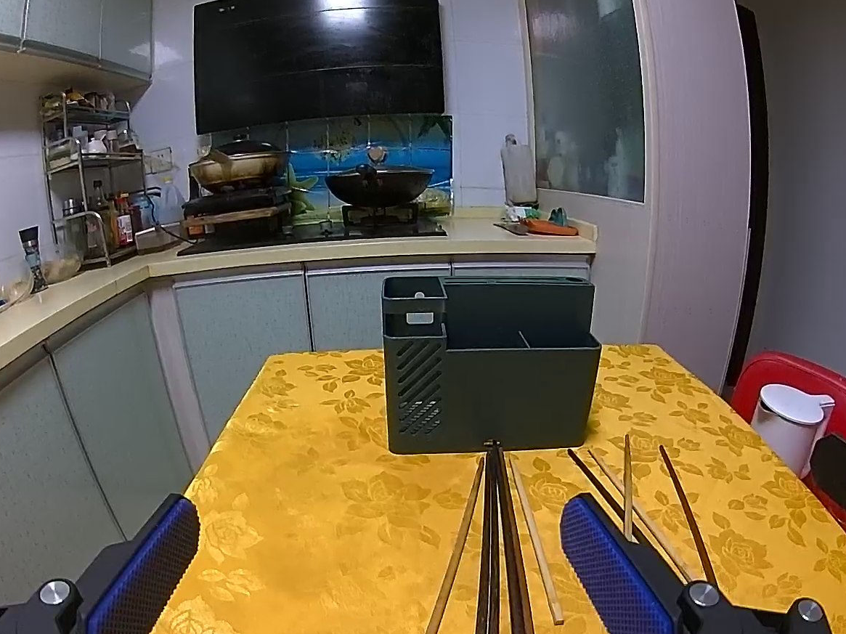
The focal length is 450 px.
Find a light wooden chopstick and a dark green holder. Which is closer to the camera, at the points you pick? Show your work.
Light wooden chopstick: at (654, 530), depth ≈ 31.2 cm
Dark green holder: at (485, 360), depth ≈ 40.1 cm
Compare the depths: 31.2 < 40.1
Closer: light wooden chopstick
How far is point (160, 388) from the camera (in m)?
1.18
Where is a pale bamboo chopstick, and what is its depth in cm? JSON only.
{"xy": [469, 510], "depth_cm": 36.5}
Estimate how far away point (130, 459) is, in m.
0.98
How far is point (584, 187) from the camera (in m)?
1.09
